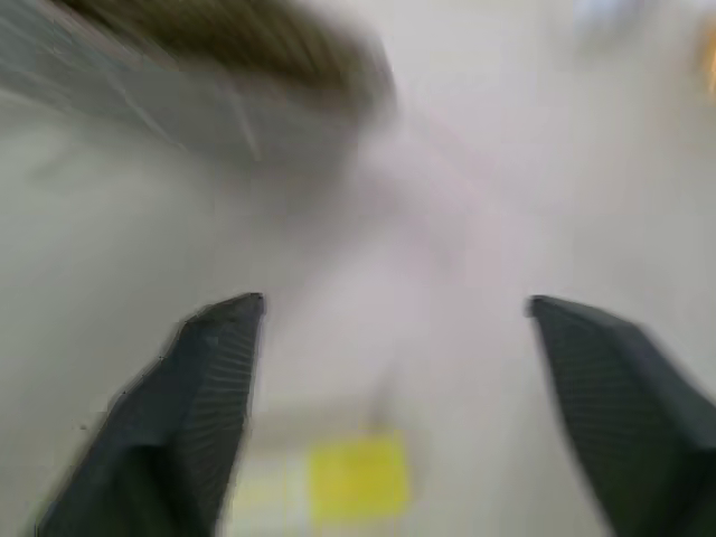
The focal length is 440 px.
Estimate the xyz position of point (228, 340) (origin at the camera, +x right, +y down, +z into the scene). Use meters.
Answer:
(-0.021, 0.012, 0.076)

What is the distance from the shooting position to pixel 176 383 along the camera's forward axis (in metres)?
0.062

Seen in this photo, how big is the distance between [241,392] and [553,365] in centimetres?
6.4

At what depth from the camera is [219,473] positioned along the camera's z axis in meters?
0.070

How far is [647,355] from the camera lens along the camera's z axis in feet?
0.223

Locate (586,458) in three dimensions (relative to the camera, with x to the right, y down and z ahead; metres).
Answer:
(0.041, 0.033, 0.077)

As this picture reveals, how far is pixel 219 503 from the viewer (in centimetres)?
7.2

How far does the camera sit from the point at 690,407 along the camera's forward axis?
60 millimetres

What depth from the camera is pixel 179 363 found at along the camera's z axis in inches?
2.59

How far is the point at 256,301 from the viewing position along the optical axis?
3.99 inches

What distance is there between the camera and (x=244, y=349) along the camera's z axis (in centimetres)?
8.6

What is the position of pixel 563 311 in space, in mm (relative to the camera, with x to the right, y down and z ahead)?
(43, 9, 88)

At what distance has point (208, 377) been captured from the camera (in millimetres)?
65
